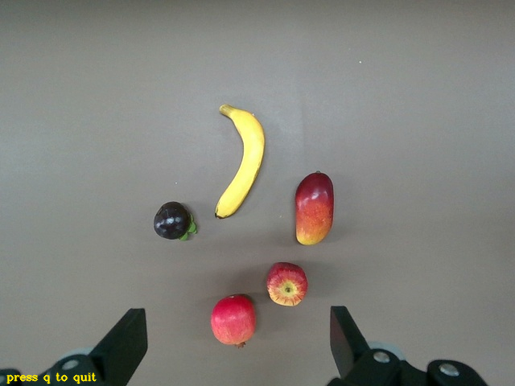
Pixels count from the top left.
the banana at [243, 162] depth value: 50.9 centimetres.
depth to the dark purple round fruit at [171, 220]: 49.6 centimetres.
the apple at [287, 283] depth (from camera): 49.9 centimetres.
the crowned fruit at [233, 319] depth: 50.3 centimetres.
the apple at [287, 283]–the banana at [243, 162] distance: 20.8 centimetres.
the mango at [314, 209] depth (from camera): 49.5 centimetres.
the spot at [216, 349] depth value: 57.3 centimetres.
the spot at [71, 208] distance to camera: 55.2 centimetres.
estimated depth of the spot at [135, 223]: 55.3 centimetres.
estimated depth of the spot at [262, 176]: 54.4 centimetres.
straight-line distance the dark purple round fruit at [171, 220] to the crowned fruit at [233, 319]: 18.6 centimetres.
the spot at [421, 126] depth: 53.2 centimetres.
